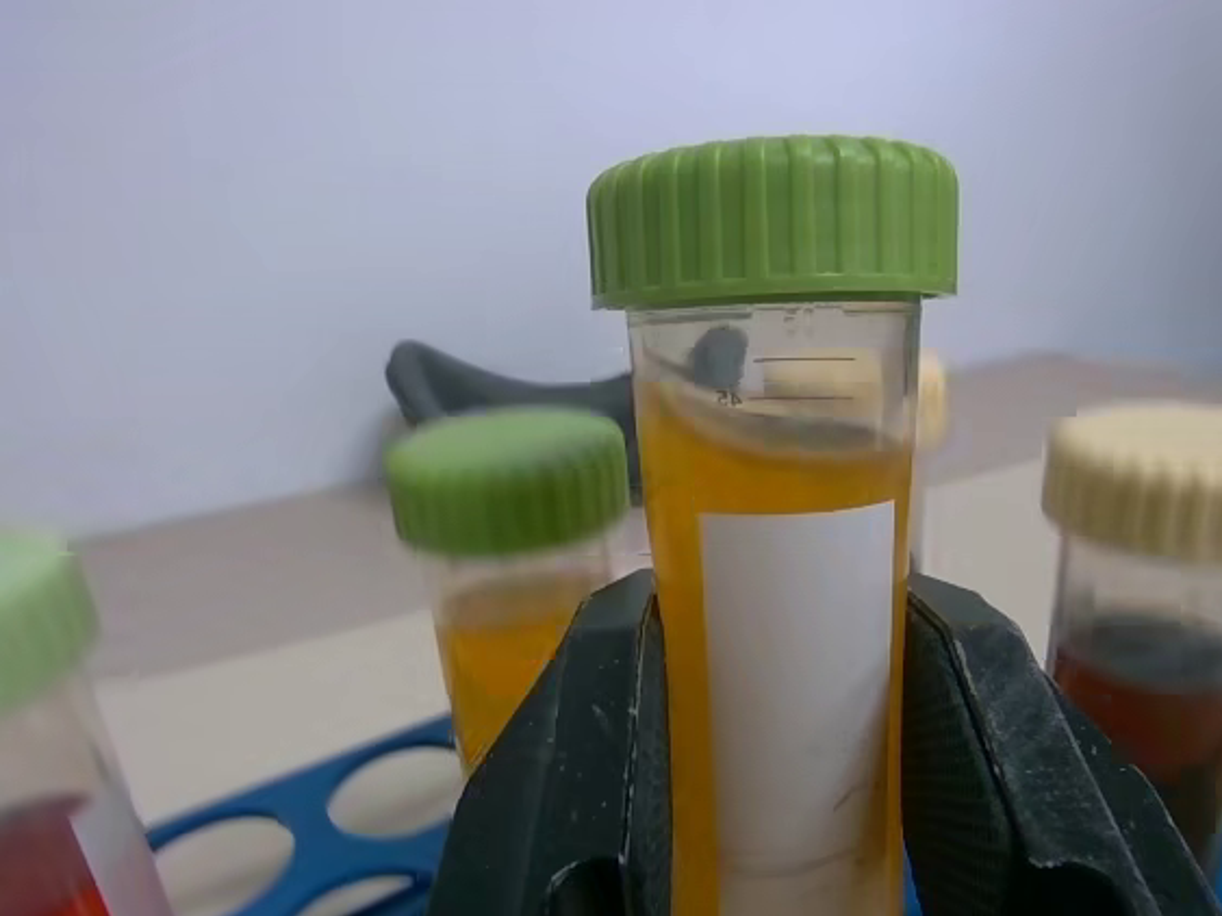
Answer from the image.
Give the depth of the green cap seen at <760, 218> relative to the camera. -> 6.8 cm
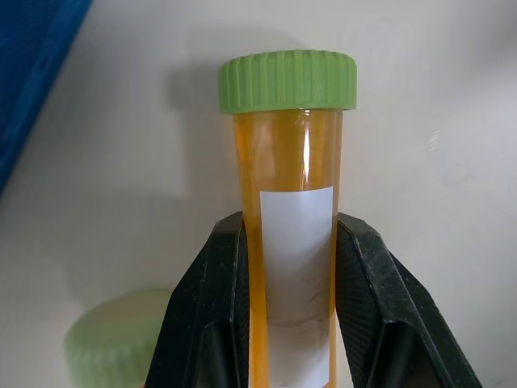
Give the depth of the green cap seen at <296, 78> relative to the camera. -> 7.0 cm
